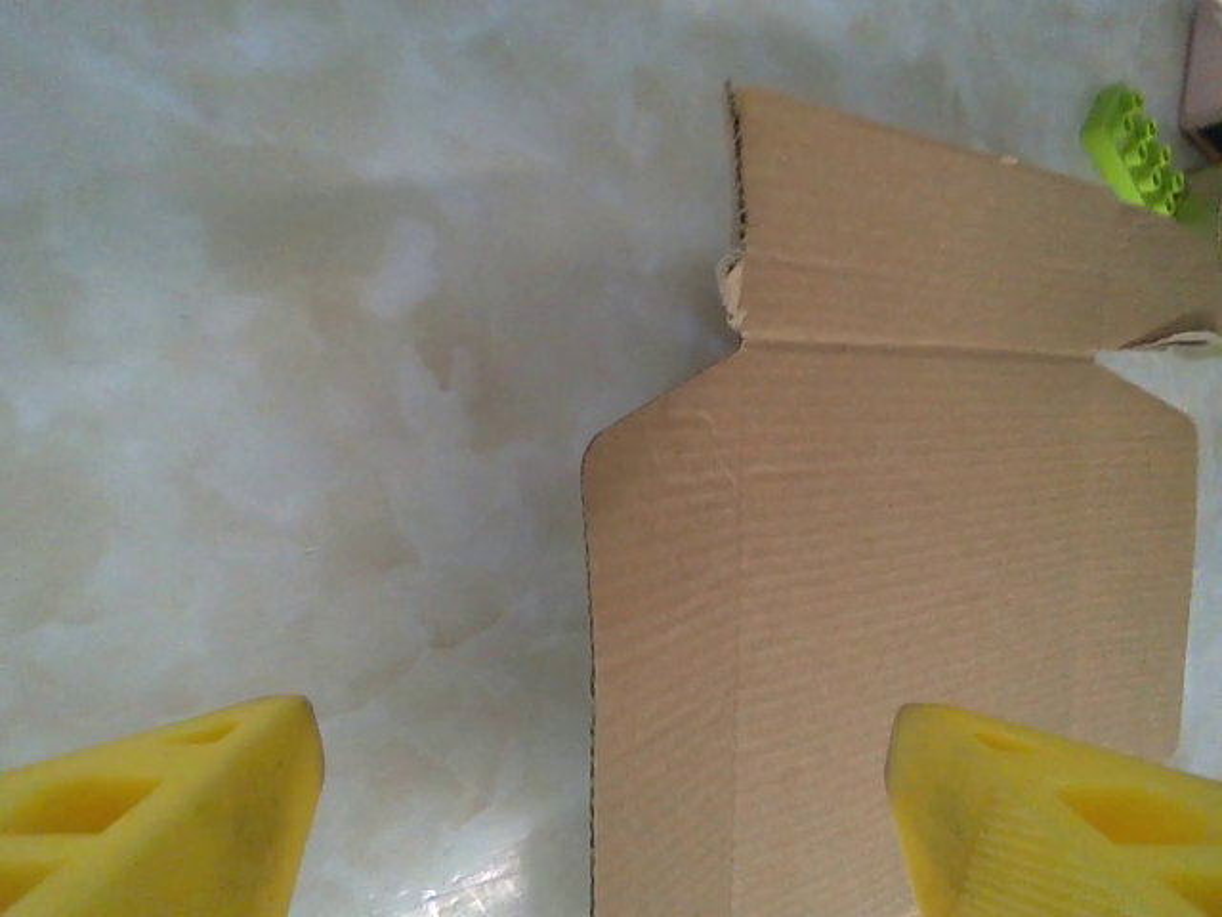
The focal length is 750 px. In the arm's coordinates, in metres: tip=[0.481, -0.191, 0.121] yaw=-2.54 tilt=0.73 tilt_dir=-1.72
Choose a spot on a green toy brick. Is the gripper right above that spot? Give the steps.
Green toy brick: at (1135, 144)
Where the gripper would land: (382, 627)
Offset right in the image ~ 0.322 m
Offset up in the image ~ 0.191 m
Image right, in the arm's axes = (cos(yaw), sin(yaw)) = (cos(-2.54), sin(-2.54)) = (-0.824, -0.566)
Image up, in the arm's axes = (-sin(yaw), cos(yaw)) = (0.566, -0.824)
Move = offset right * image right + offset up * image up = 0.322 * (-0.824, -0.566) + 0.191 * (0.566, -0.824) = (-0.157, -0.340) m
New position = tip + move = (0.481, -0.191) + (-0.157, -0.340) = (0.324, -0.531) m
Length of the move = sqrt((-0.157)**2 + (-0.340)**2) = 0.374 m
Lined up (within 0.02 m)? 0.374 >= 0.02, so no
